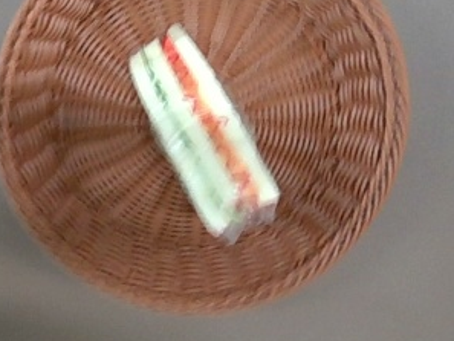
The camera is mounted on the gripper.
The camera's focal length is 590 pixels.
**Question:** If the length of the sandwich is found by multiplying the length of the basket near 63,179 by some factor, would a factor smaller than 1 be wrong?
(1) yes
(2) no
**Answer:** (2) no

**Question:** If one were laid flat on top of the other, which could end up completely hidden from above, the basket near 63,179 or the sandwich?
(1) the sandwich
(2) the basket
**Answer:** (1) the sandwich

